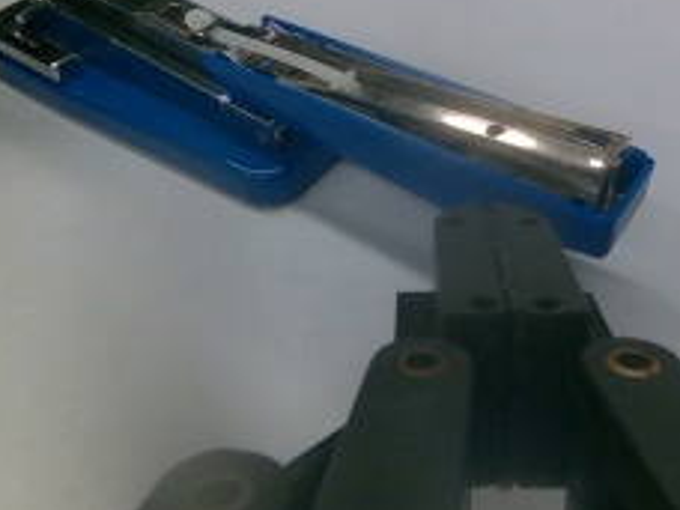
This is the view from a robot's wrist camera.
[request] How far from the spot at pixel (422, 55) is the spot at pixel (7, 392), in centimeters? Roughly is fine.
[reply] about 15 centimeters
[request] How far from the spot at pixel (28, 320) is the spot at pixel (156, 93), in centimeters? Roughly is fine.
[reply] about 7 centimeters
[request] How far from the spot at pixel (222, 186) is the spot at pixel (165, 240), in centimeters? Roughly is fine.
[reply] about 2 centimeters
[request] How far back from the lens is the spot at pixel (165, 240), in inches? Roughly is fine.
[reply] about 7 inches
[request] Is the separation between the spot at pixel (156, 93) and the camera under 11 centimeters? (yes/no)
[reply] no
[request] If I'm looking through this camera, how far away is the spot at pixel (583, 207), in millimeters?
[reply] about 122 millimeters
